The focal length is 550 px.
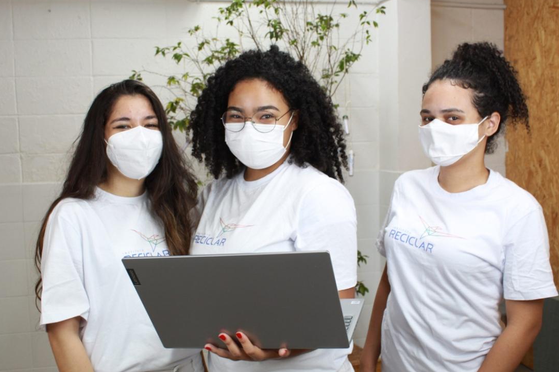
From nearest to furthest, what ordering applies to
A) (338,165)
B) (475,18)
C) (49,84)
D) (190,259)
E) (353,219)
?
1. (190,259)
2. (353,219)
3. (338,165)
4. (49,84)
5. (475,18)

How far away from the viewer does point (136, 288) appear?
3.89ft

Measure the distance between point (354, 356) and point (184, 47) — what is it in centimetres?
198

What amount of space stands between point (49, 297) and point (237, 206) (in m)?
0.52

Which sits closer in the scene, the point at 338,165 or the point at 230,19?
the point at 338,165

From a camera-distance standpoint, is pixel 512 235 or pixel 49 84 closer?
pixel 512 235

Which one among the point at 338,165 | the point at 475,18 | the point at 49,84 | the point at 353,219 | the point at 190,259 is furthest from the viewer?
the point at 475,18

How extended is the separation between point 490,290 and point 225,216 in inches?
28.2

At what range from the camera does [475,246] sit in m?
1.39

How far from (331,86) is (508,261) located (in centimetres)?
194

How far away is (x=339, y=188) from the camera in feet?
4.53

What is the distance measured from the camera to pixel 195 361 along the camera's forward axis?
1.58m

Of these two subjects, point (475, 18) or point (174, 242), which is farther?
point (475, 18)

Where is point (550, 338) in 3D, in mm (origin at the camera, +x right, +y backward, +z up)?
(1098, -2207, -618)

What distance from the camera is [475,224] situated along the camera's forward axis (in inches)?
55.7

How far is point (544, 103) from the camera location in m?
3.15

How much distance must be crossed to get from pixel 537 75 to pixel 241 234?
2.56m

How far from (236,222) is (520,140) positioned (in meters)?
2.57

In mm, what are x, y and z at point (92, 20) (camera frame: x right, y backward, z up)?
(-1031, -3040, 915)

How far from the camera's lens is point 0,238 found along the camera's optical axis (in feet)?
9.82

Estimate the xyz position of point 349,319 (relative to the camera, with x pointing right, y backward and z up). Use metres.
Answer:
(0.15, -1.20, -0.29)

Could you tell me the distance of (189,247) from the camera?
157cm

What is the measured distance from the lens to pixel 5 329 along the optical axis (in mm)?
3007
